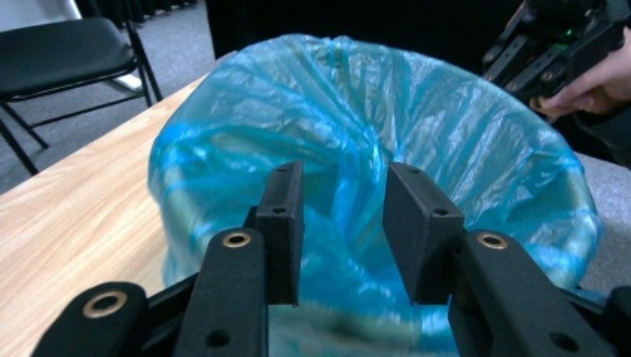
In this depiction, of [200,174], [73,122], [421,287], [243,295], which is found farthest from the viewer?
[73,122]

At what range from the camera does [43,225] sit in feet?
1.155

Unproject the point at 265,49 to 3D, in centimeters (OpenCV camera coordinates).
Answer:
(-3.4, -8.8, 22.0)

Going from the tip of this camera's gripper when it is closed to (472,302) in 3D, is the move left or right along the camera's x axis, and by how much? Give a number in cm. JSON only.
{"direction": "right", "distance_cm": 2.3}

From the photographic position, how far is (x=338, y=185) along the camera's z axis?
0.612 feet

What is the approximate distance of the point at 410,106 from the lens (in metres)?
0.216

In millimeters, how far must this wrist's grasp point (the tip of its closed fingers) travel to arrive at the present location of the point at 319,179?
73

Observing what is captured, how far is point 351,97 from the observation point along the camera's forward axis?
0.222 meters

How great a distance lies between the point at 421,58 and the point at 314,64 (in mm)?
78

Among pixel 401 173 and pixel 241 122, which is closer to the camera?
pixel 401 173

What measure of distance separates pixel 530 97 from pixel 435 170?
0.404 ft

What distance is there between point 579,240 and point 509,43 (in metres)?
0.207

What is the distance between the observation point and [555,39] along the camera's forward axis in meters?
0.245

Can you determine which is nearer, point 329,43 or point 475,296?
point 475,296

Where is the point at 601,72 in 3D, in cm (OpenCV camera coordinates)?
(22.3, -8.3, 25.0)

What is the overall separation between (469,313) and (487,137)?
6.03 inches

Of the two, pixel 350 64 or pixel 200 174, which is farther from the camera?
pixel 350 64

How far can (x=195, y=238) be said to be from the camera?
4.50 inches

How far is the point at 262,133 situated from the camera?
0.591 feet

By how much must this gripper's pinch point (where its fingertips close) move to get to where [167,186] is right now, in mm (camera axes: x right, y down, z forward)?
(-76, -4, 31)

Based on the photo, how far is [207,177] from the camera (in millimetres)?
153

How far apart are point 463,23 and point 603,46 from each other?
1.012m

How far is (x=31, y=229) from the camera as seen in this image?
34.7cm

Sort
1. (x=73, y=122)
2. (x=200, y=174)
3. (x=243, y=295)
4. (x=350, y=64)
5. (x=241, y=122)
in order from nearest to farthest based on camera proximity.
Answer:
1. (x=243, y=295)
2. (x=200, y=174)
3. (x=241, y=122)
4. (x=350, y=64)
5. (x=73, y=122)

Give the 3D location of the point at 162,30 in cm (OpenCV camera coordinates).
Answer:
(-98.8, -96.1, 207.7)

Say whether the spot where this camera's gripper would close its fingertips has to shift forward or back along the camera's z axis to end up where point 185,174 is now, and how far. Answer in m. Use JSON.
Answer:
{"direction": "forward", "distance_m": 0.036}
